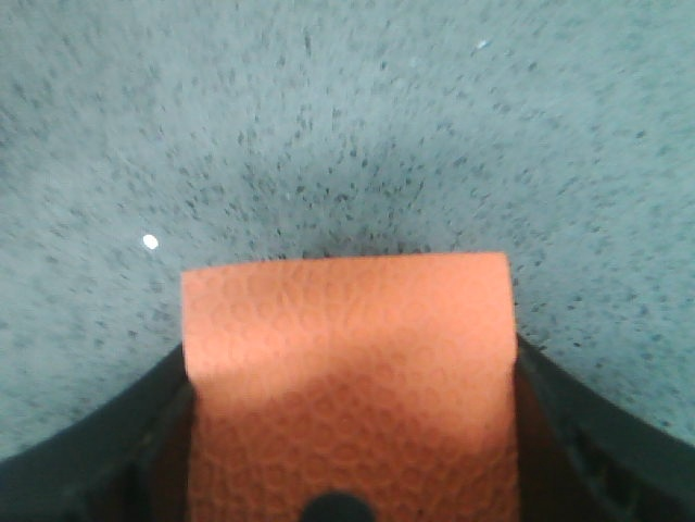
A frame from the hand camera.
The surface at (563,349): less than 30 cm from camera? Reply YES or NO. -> YES
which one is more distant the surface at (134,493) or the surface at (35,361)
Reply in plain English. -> Comparing the surface at (35,361) and the surface at (134,493), the more distant object is the surface at (35,361).
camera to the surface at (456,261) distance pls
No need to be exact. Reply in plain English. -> The range from the camera to the surface at (456,261) is 10 cm.
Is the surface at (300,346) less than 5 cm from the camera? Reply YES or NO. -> NO
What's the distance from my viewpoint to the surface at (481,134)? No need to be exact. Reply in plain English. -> Relative to the camera, the surface at (481,134) sits at a depth of 19 cm.
